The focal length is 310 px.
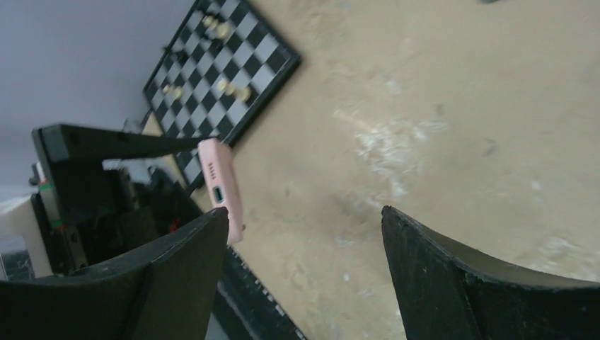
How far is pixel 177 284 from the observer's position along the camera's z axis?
90 mm

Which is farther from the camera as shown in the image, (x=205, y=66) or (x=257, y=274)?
(x=205, y=66)

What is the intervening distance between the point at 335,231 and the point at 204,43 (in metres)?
0.438

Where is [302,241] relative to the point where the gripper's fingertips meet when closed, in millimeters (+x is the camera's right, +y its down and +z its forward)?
(-3, 70, 294)

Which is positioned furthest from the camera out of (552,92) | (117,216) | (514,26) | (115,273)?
(514,26)

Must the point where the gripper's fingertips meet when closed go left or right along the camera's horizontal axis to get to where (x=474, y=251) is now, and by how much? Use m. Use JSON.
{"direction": "right", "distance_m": 0.052}

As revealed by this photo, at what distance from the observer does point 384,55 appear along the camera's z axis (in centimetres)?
40.3

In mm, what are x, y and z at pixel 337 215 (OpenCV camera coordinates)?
(42, 56, 417)

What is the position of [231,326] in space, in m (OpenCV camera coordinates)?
(-0.121, 0.245, 0.493)

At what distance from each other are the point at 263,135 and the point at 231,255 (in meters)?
0.206

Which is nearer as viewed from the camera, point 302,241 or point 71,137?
point 71,137

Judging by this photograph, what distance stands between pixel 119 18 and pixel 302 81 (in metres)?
0.426

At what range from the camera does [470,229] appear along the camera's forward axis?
12.90 inches

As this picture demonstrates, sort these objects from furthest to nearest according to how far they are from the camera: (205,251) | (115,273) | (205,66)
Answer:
(205,66) → (205,251) → (115,273)

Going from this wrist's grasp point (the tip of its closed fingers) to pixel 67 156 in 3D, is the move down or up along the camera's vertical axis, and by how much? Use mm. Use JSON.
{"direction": "up", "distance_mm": 36}

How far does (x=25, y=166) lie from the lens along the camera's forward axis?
65.0 centimetres

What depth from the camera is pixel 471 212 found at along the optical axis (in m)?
0.329

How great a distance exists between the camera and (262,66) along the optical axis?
49.4cm

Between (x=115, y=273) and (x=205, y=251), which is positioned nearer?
(x=115, y=273)

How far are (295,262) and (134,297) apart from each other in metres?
0.391

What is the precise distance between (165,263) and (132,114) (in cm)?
78.9

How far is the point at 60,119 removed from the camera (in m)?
0.648

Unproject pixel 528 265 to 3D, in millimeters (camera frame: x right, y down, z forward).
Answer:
(218, 90, 297)

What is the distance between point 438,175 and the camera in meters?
0.351

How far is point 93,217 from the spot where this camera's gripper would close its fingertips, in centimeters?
14.5

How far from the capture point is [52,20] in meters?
0.545
